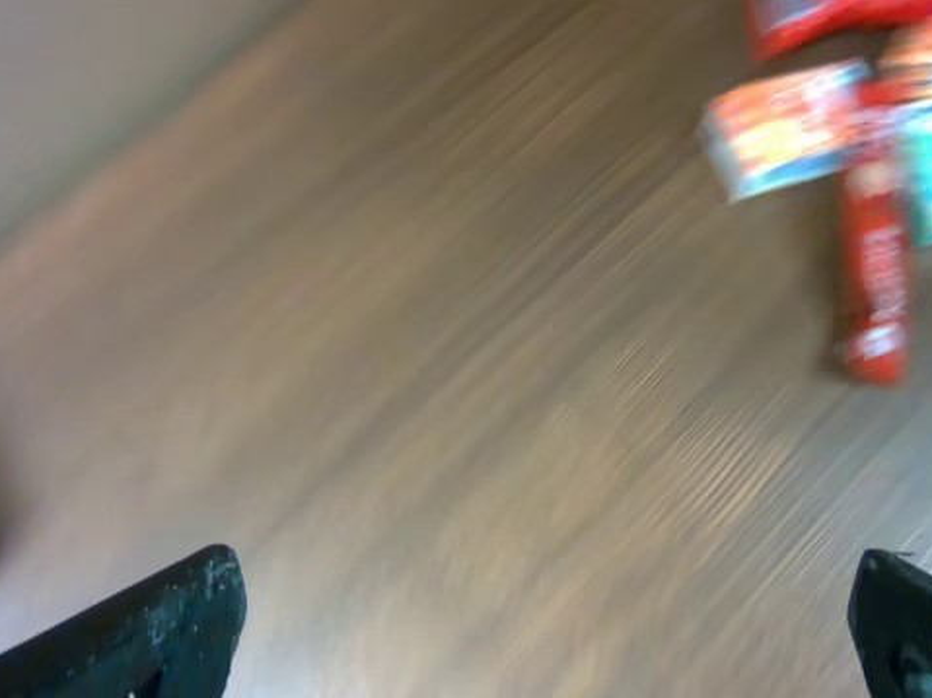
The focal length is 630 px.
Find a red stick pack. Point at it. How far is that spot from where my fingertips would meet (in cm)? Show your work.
Where the fingertips would meet: pixel (545, 578), depth ≈ 9.5 cm
Red stick pack: pixel (874, 230), depth ≈ 31.5 cm
Ahead = object depth - fingertip depth = 31.5 - 9.5 = 22.0 cm
Right of the fingertips ≈ 16.5 cm
Down from the fingertips ≈ -9.3 cm
Straight-line distance = √(ahead² + right² + down²) = √(22.0² + 16.5² + (-9.3)²) = 29.0 cm
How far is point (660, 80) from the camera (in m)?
0.37
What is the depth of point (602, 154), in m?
0.35
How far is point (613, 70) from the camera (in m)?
0.37
